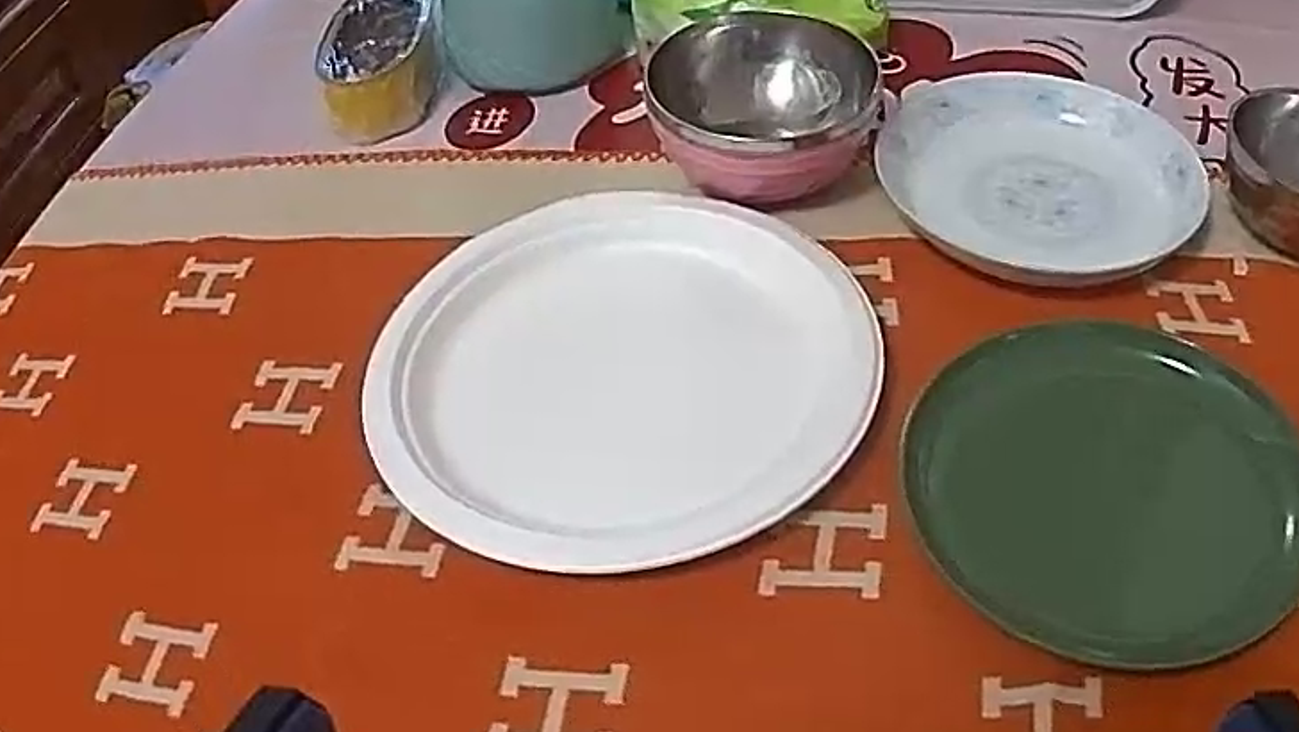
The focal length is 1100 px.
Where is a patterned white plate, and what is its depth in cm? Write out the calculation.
Position in the image: (1042, 174)
Endpoints: (876, 155), (1211, 207)
Span in pixels = √((1211 − 876)² + (207 − 155)²) = 339 px
Real span ≈ 17.9 cm
Depth = focal length × real span ÷ span in pixels = 1100 × 17.9 ÷ 339 = 58.1 cm
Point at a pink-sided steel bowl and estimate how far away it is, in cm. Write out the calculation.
Position in the image: (762, 108)
Endpoints: (643, 96), (879, 123)
Span in pixels = √((879 − 643)² + (123 − 96)²) = 238 px
Real span ≈ 12.1 cm
Depth = focal length × real span ÷ span in pixels = 1100 × 12.1 ÷ 238 = 55.9 cm
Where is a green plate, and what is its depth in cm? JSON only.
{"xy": [1114, 491], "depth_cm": 43.0}
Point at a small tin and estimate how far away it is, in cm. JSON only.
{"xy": [379, 58], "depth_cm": 62.3}
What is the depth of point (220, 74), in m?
0.72
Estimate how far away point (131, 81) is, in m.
1.63
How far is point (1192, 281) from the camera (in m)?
0.53
